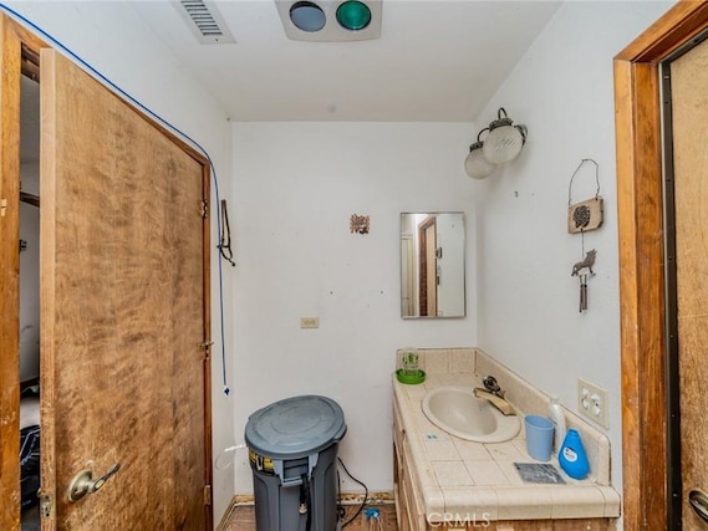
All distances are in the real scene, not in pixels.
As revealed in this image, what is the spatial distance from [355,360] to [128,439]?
1197mm

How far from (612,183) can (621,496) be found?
2.97 feet

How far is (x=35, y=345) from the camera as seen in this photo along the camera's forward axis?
46.0 inches

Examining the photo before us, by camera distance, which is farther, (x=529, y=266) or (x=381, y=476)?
(x=381, y=476)

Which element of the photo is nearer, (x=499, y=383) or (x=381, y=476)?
(x=499, y=383)

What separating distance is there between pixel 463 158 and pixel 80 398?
211cm

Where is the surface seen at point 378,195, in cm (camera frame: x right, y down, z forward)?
(17, -45, 197)

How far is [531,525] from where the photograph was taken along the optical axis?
87 cm

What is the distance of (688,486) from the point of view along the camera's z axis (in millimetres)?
727

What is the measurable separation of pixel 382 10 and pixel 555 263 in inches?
44.6

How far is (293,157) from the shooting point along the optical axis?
2001mm

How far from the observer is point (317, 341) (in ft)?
6.50

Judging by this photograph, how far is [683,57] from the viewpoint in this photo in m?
0.72

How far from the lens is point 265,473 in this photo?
1.43m

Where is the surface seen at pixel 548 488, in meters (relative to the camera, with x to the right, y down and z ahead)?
(0.58, 0.67, 0.88)

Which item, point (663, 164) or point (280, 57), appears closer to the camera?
point (663, 164)

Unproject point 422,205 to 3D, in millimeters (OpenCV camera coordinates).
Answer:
(454, -390, 1966)

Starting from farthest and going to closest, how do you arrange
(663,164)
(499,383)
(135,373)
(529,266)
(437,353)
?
(437,353)
(499,383)
(529,266)
(135,373)
(663,164)

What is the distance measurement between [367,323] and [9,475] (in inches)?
59.6

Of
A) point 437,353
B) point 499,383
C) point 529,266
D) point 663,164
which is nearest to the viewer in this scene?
point 663,164

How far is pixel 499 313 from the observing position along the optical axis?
162 cm

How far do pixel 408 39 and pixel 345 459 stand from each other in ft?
7.61

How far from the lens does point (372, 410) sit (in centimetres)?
197
